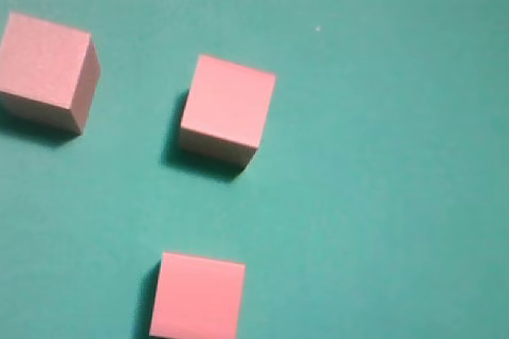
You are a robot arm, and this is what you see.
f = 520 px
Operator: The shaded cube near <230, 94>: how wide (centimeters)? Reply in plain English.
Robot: Around 3 cm, I'd say.
